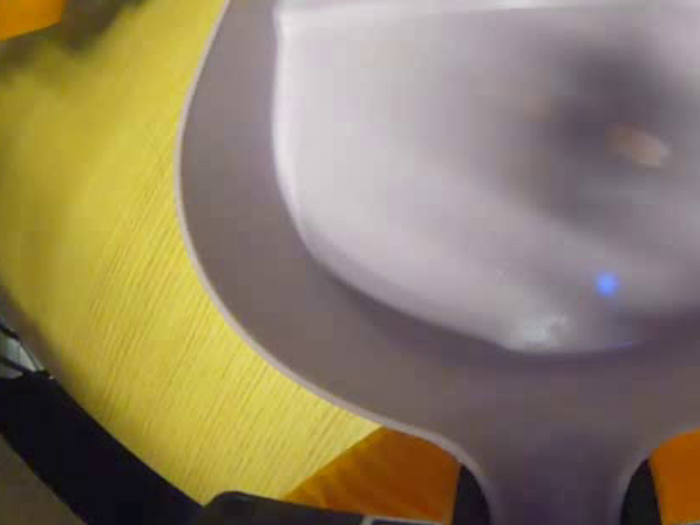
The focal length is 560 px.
the depth at the lilac dustpan at <551, 153>?
Answer: 14.8 cm.
Which object, the spot at <670, 172> or the spot at <344, 473>, has more distance to the camera?
Answer: The spot at <670, 172>.
camera to the spot at <598, 332> distance pls
Answer: 14.2 cm.
ok so the spot at <654, 257> and the spot at <208, 323>, which one is further away from the camera in this shot
Answer: The spot at <208, 323>.
Could you estimate how far the spot at <636, 316> is from the camera?
Answer: 13.8 cm.
What's the distance to the spot at <469, 371> from the camera position?
Answer: 14.0 cm.
